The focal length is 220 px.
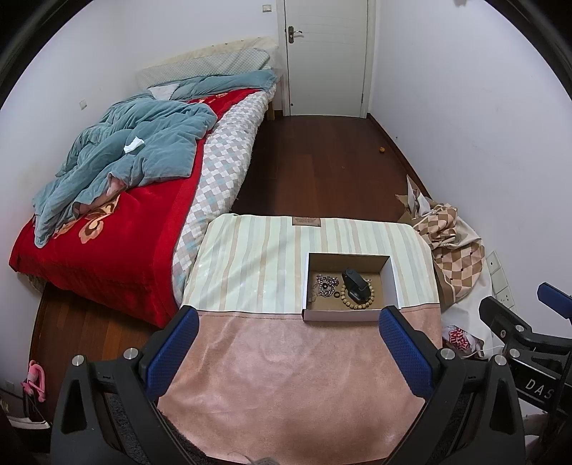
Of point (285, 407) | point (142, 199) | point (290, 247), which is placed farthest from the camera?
point (142, 199)

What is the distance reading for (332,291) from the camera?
0.454 m

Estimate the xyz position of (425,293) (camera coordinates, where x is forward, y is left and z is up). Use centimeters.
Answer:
(43.2, -32.5, -12.0)

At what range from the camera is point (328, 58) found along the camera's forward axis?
5.176ft

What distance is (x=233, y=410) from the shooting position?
0.310 metres

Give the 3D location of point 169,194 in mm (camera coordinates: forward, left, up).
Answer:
(597, 367, 151)

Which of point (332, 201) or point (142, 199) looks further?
point (332, 201)

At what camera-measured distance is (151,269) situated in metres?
0.455

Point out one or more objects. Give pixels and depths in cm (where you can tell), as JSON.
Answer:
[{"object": "wooden bead bracelet", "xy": [358, 303]}, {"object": "black watch", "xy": [354, 283], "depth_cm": 41.7}, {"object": "silver chain necklace", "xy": [326, 284]}, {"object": "cloth-covered table", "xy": [272, 358], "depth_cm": 37.6}, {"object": "bed", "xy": [118, 229], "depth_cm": 51.4}, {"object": "shallow cardboard box", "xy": [392, 279], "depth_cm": 39.7}]

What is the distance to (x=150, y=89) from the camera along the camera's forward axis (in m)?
1.515

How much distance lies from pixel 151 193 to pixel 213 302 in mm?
440

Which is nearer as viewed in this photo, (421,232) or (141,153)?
(141,153)

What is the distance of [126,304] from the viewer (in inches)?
21.91

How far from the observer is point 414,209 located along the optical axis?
0.921 meters

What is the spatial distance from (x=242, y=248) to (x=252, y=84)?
1.508 m

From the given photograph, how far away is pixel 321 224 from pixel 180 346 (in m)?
0.511

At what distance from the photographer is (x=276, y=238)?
541 millimetres

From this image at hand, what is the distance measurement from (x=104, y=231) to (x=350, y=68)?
240.5 centimetres
